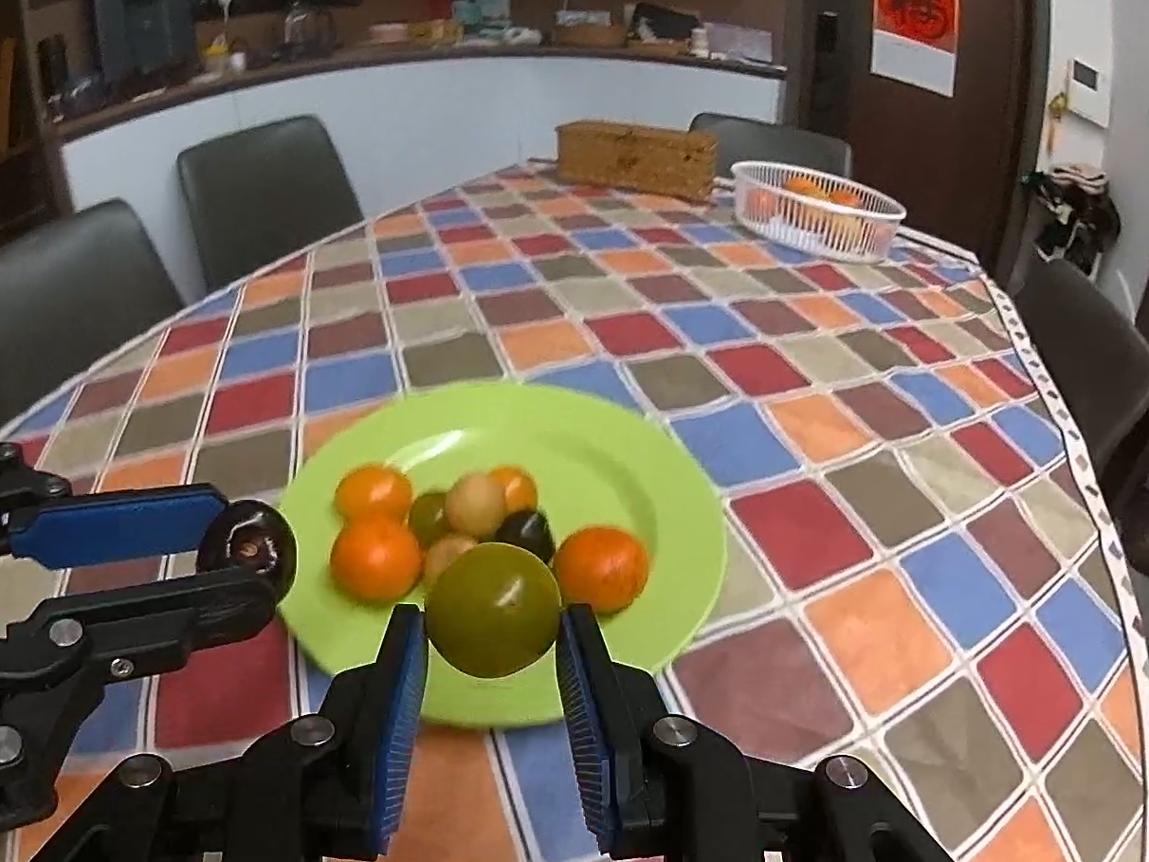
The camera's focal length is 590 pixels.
To get rid of the white basket at x=816, y=227 with a single half-width crop, which side should I cut away, left or right?

right

Suppose the lens faces north horizontally: is the white basket at x=816, y=227 more to the west or east of the image centre?

east

